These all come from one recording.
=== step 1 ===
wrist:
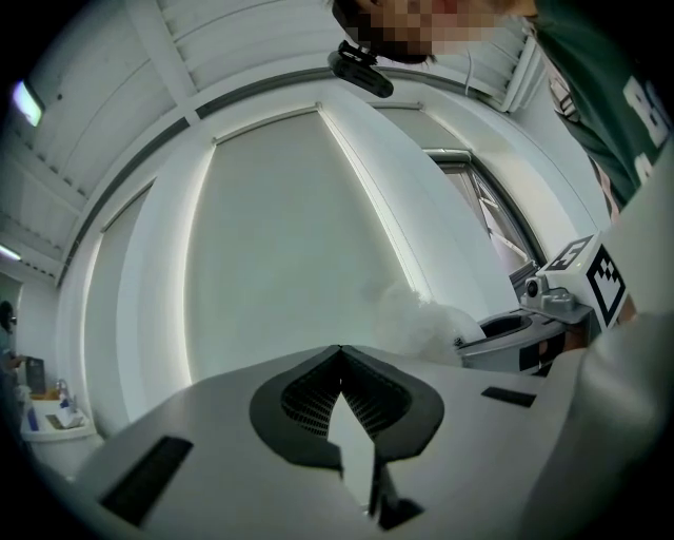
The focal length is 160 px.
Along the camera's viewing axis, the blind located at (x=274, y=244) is 475 millimetres out.
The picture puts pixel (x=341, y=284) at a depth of 420 millimetres.
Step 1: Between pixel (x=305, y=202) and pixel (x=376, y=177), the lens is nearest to pixel (x=376, y=177).
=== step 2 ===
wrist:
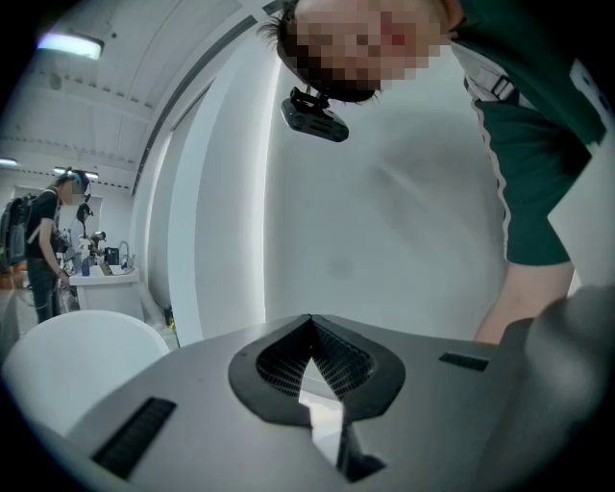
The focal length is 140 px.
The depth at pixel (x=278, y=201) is 350 millimetres.
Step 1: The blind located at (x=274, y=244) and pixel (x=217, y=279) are 232 millimetres apart.
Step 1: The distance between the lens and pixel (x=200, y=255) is 489 millimetres.
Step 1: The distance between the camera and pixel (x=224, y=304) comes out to 422 millimetres.
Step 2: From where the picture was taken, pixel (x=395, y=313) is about 223 millimetres away.
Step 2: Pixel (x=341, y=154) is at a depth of 275 millimetres.
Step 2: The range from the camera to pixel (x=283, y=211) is 341 millimetres.
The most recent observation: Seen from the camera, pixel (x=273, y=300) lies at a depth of 354 millimetres.
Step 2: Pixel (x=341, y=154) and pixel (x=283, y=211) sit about 184 millimetres from each other.
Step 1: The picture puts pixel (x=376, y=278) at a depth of 420 millimetres.
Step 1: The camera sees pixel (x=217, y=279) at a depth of 451 millimetres.
